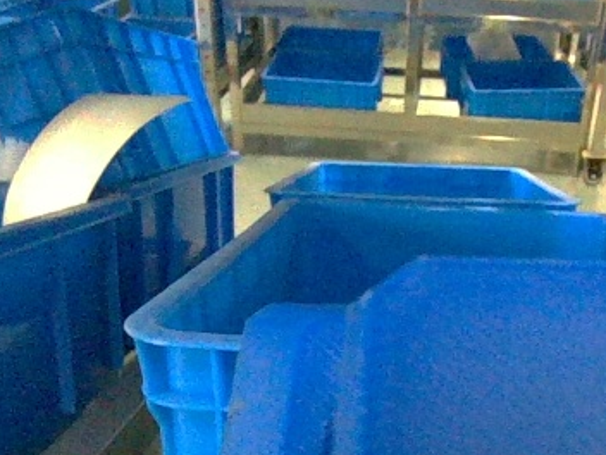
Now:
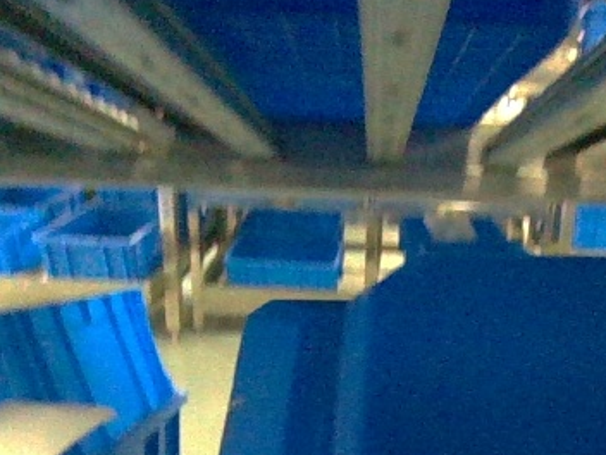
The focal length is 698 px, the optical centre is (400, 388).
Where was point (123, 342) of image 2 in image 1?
[182, 85]
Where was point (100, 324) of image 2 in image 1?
[162, 61]
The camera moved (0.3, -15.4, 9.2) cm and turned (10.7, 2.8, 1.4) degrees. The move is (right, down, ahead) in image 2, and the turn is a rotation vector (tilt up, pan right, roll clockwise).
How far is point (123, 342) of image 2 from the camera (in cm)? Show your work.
Same point in image 1: (182, 85)
Lens distortion: small
Corrected for the turn = (182, 85) rotated by (-10.7, -2.8, -1.4) degrees = (153, 232)
Shift in y = 232 − 342 = -110 px
Pixels from centre = 232 − 388 = -156 px
Depth = (focal length × move down − pixels from centre × move ahead) ÷ shift = (698 × (-15.4) − (-156) × 9.2) ÷ (-110) = (-10749.2 − (-1435.2)) ÷ (-110) = -9314 ÷ (-110) = 84.7 cm
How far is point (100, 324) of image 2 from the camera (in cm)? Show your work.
Same point in image 1: (162, 61)
Lens distortion: small
Corrected for the turn = (162, 61) rotated by (-10.7, -2.8, -1.4) degrees = (134, 210)
Shift in y = 210 − 324 = -114 px
Pixels from centre = 210 − 388 = -178 px
Depth = (focal length × move down − pixels from centre × move ahead) ÷ shift = (698 × (-15.4) − (-178) × 9.2) ÷ (-114) = (-10749.2 − (-1637.6)) ÷ (-114) = -9111.6 ÷ (-114) = 79.9 cm
